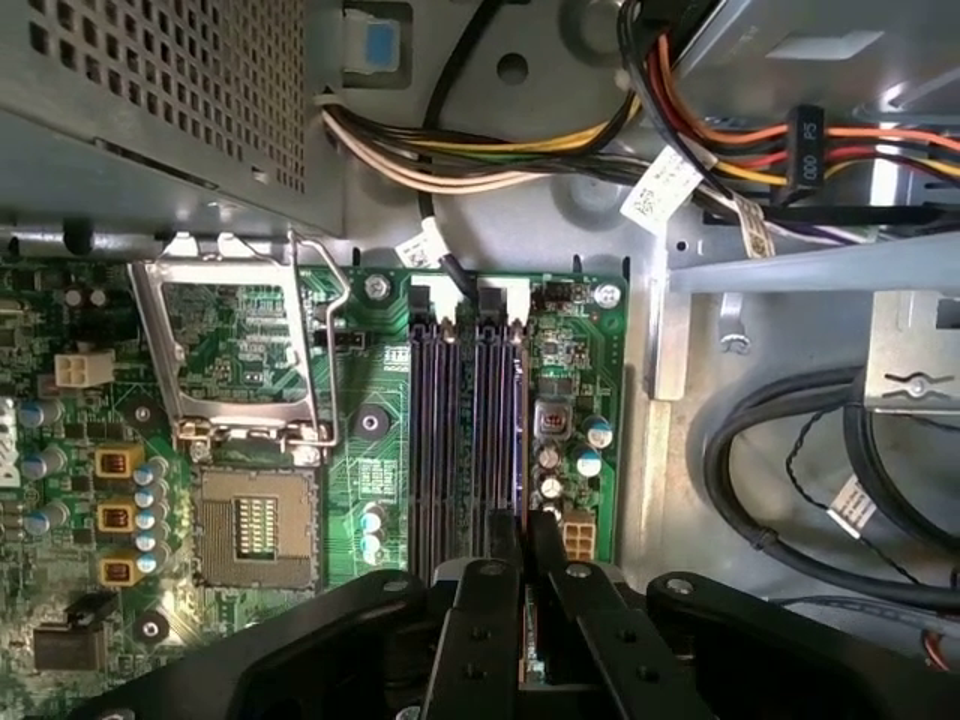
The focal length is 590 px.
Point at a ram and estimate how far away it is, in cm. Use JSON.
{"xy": [521, 452], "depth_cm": 17.9}
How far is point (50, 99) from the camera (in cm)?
6.3
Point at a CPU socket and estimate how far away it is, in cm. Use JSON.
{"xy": [248, 525], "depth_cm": 19.5}
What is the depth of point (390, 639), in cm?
10.4
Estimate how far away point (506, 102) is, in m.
0.19
